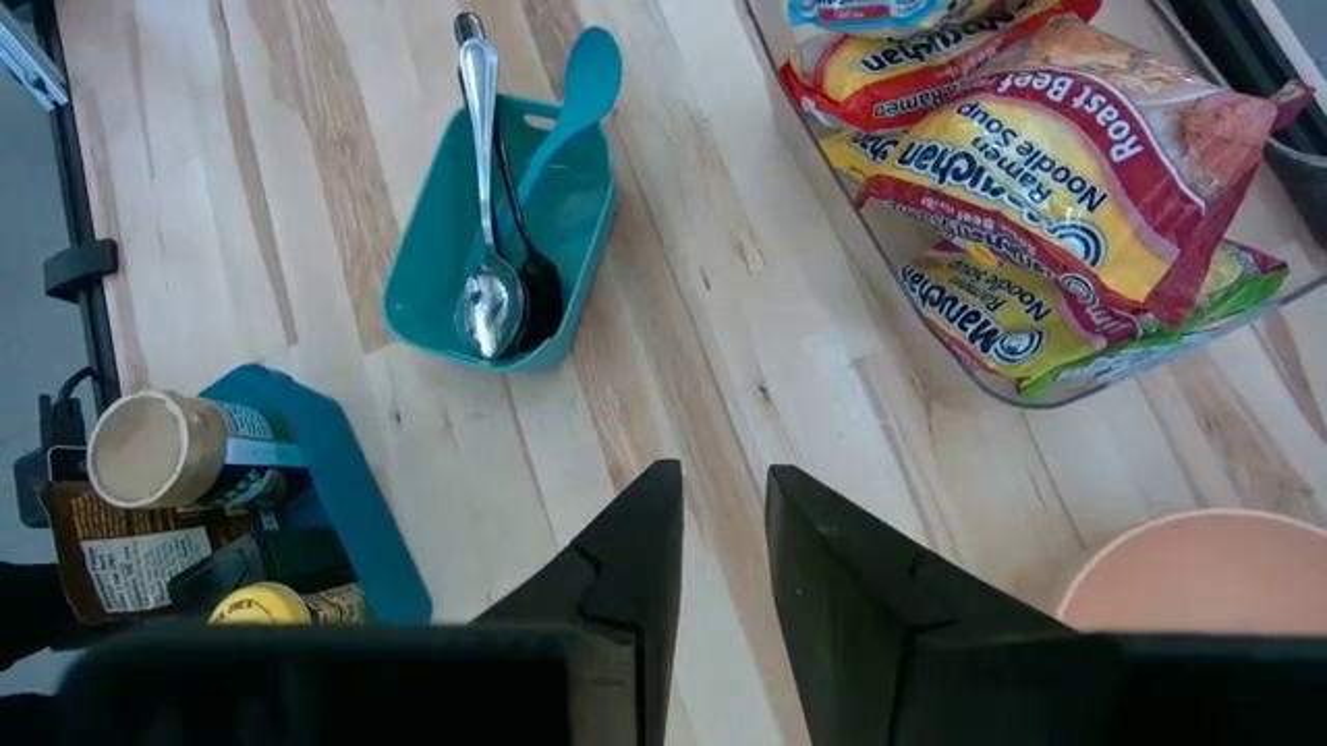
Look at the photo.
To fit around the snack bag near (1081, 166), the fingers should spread 109 mm.
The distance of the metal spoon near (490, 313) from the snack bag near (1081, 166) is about 305 mm.
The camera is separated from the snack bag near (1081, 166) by 255 mm.
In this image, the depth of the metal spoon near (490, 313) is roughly 402 mm.
